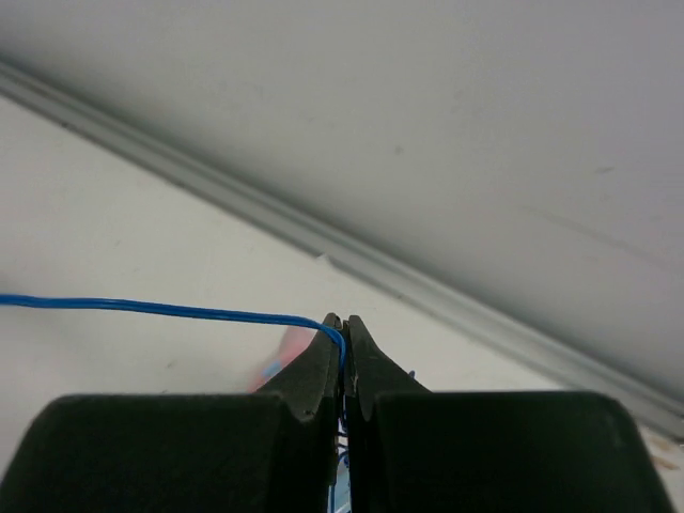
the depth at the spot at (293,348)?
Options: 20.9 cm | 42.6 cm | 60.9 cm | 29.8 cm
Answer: 42.6 cm
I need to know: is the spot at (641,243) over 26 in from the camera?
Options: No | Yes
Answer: No
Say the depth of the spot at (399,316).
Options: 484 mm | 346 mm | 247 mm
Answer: 484 mm
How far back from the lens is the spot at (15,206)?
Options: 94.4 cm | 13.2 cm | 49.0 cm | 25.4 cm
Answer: 49.0 cm
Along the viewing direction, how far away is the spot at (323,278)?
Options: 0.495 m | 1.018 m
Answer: 0.495 m
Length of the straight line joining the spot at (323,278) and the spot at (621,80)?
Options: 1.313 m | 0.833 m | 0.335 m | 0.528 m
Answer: 0.335 m
